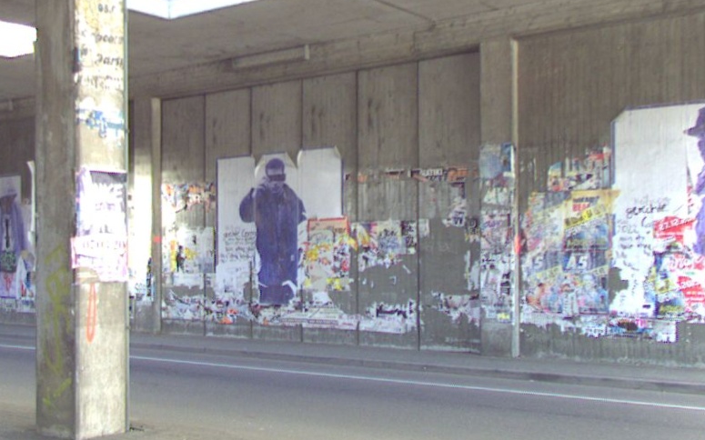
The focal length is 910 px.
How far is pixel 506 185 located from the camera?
1347cm

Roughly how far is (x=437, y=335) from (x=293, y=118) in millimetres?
4384

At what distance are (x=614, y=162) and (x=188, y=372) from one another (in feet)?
20.7

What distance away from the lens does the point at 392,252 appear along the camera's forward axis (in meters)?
14.7

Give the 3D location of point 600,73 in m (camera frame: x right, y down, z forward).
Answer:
(3.28, -1.92, 13.05)

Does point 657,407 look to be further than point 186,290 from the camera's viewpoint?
No

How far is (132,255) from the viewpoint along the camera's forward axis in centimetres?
698

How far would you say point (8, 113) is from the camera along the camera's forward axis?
760 inches

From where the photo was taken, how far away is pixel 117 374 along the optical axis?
6644 mm

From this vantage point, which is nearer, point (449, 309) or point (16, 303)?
point (449, 309)

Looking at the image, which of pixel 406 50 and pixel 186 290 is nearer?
pixel 406 50

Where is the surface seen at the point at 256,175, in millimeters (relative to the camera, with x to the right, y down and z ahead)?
(-1733, -772, 16087)

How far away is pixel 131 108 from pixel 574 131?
7780 millimetres

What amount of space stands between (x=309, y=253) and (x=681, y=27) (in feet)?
20.9

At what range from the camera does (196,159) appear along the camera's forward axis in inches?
662

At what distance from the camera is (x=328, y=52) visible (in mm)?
15035

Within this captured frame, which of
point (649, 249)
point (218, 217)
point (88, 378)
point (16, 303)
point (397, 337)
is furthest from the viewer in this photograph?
point (16, 303)

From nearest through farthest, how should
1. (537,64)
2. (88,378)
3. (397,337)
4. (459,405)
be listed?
(88,378) → (459,405) → (537,64) → (397,337)

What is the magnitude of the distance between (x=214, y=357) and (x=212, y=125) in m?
4.49

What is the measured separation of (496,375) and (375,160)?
4171 millimetres

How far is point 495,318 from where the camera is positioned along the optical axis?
13481 mm

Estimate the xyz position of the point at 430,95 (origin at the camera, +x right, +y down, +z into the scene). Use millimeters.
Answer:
(1144, -1866, 14395)

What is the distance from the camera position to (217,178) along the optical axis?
1650 centimetres
